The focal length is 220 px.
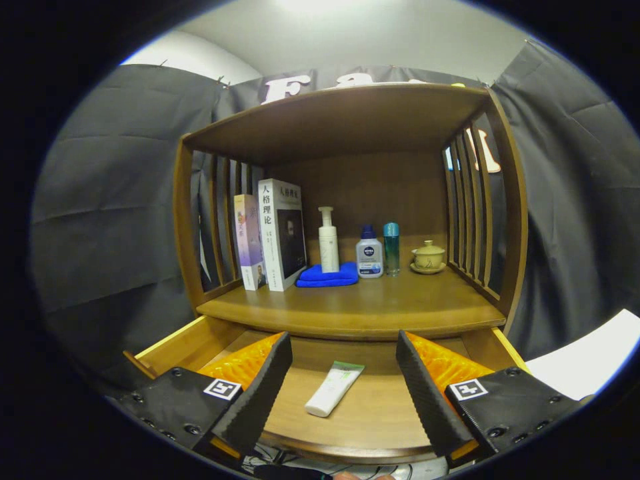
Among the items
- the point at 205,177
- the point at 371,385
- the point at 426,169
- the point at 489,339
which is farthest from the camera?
the point at 205,177

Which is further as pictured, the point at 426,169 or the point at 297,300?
the point at 426,169

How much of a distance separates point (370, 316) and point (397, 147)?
48.6cm

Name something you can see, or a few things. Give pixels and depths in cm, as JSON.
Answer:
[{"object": "wooden cabinet", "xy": [345, 127], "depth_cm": 38.9}, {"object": "folded blue cloth", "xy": [329, 279], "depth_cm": 47.2}, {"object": "saucer", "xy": [428, 271], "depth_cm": 46.6}, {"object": "slim teal bottle", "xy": [391, 249], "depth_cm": 49.3}, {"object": "white pump bottle", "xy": [328, 240], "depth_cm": 52.4}]

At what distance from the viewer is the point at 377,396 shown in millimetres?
227

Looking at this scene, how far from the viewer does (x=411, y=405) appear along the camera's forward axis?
19.2 cm

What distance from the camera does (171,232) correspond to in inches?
31.19

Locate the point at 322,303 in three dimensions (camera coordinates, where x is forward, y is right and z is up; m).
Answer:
(0.376, 0.002, -0.129)

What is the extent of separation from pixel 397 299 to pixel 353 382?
0.595 feet

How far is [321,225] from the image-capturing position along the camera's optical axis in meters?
0.63

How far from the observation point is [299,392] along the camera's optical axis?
0.26 metres

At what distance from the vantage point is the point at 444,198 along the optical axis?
20.84 inches

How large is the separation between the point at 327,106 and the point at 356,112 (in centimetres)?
5.8

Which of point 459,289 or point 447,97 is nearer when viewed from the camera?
point 447,97

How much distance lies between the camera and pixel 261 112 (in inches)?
11.75

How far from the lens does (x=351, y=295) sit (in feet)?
1.32

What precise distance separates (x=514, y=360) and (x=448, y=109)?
45.2cm

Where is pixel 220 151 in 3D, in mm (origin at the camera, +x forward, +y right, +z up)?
(438, -242, 239)
